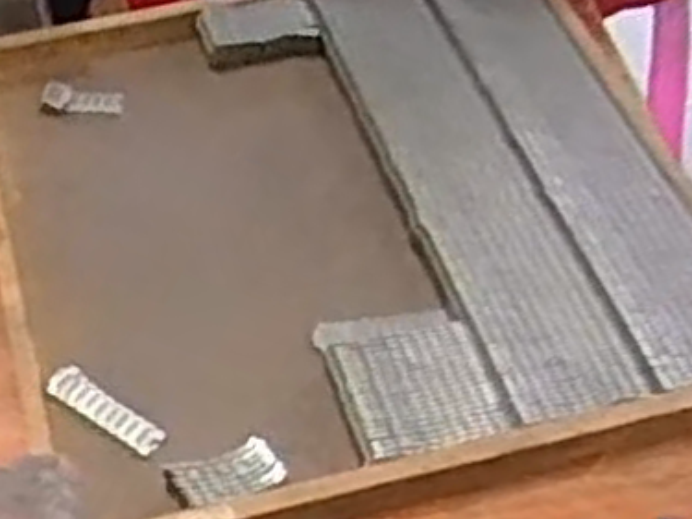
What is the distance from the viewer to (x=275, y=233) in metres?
0.832

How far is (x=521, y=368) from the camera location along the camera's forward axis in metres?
0.729

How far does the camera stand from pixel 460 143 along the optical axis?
846 millimetres

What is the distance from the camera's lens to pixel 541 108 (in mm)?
887

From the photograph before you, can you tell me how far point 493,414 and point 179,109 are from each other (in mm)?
321

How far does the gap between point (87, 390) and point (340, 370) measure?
5.41 inches

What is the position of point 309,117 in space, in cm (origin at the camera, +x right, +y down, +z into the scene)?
(-2.4, -9.3, 89.2)

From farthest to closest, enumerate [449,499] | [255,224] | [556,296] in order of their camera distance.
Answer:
[255,224] → [556,296] → [449,499]

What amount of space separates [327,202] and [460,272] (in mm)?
117

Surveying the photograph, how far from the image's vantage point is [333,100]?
2.930 ft

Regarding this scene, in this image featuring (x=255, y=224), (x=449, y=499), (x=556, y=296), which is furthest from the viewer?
(x=255, y=224)

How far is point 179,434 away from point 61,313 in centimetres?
10.1

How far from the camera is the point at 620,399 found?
2.331 feet

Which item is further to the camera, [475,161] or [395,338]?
[475,161]

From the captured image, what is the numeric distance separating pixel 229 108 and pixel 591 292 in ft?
0.909

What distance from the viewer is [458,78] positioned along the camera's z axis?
88.2cm

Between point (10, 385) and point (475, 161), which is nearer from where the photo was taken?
point (10, 385)

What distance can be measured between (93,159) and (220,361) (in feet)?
0.604

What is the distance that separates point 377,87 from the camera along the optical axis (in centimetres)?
87.1

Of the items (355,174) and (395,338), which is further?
(355,174)

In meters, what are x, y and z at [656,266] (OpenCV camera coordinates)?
(0.172, 0.004, 0.775)

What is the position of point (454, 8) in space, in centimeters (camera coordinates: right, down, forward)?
(7.3, -17.0, 93.0)

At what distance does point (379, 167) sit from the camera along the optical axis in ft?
2.828
